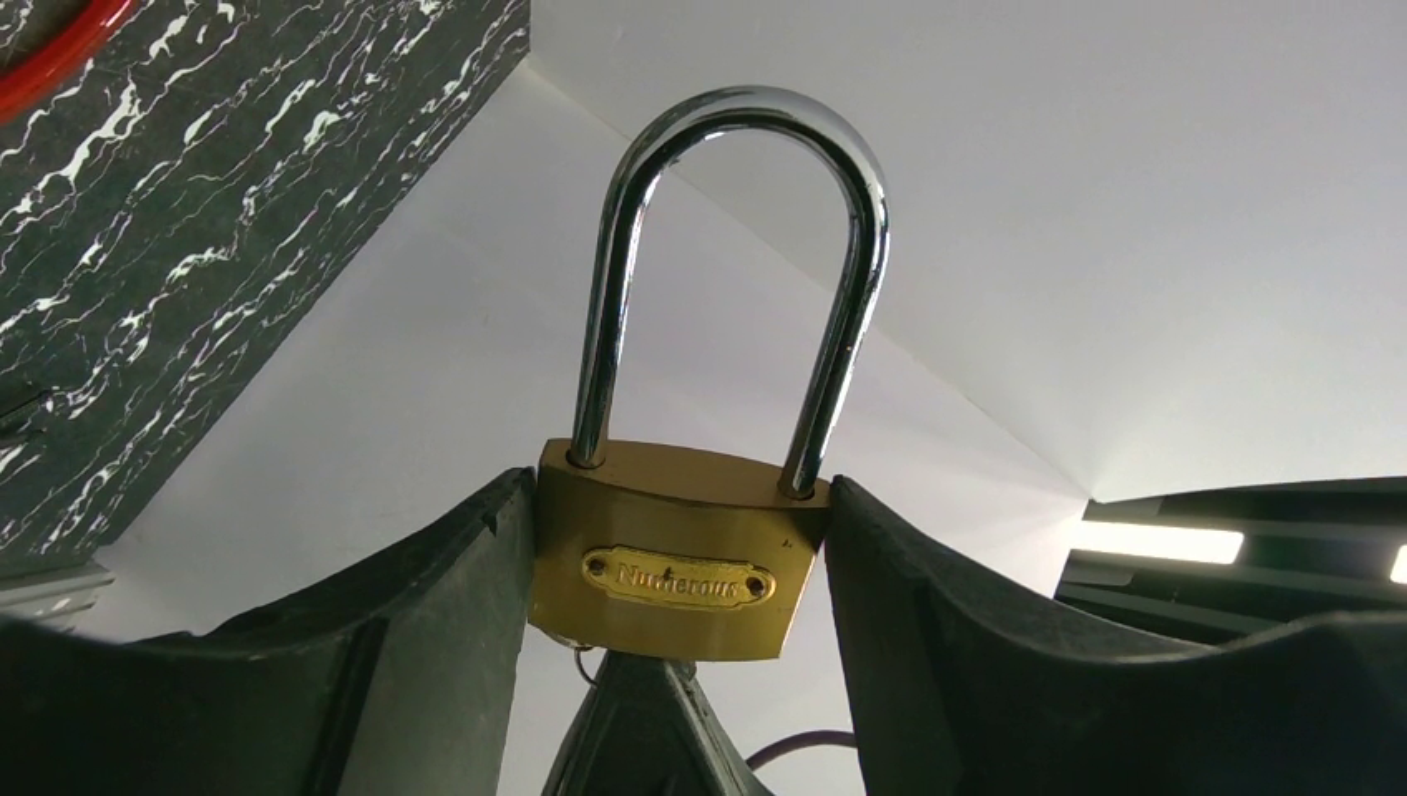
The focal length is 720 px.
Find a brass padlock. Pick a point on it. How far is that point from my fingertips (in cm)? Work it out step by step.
Where the fingertips would meet: pixel (679, 490), depth ≈ 14.9 cm
Brass padlock: pixel (681, 529), depth ≈ 13.2 cm
Forward = object depth − fingertip depth = 13.2 − 14.9 = -1.7 cm
Right of the fingertips ≈ 0.1 cm
Down from the fingertips ≈ 0.5 cm
Straight-line distance = √(forward² + right² + down²) = √((-1.7)² + 0.1² + 0.5²) = 1.8 cm
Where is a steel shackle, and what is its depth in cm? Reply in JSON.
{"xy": [720, 111], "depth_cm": 11.1}
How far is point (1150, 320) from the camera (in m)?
0.678
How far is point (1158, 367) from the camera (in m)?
0.724
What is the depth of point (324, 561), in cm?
78.0
